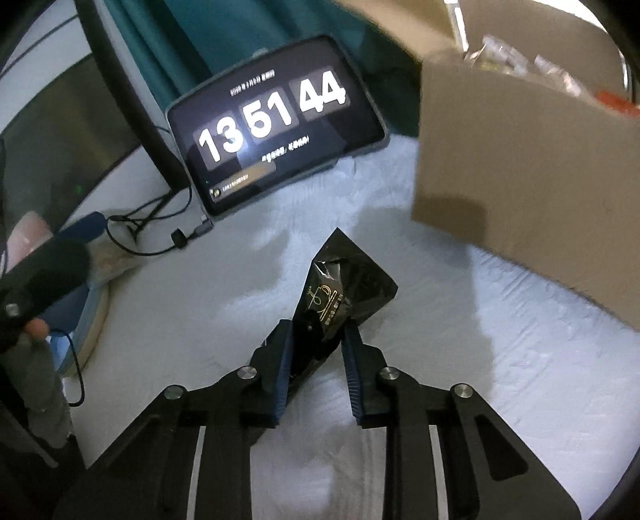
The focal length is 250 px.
[request] How far from the camera would you say the tablet @ (276, 119) is? Reply in plain English.
[reply] Looks like 25.6cm.
[request] I'm trying to figure out if the white cloth @ (499, 360) or the spot at pixel (498, 113) is closer to the camera. Which? Reply in plain English.
[reply] The spot at pixel (498, 113) is closest.
[request] How far is the spot at pixel (183, 367) from where the picture was taken? Reply in plain English.
[reply] Roughly 16.6cm.
[request] Give me the range from the camera to the spot at pixel (333, 173). Reply in plain English.
[reply] Maybe 27.5cm.
[request] Which has the lower depth value, the spot at pixel (177, 445) or the spot at pixel (502, 340)? Reply in plain English.
[reply] The nearer one is the spot at pixel (177, 445).
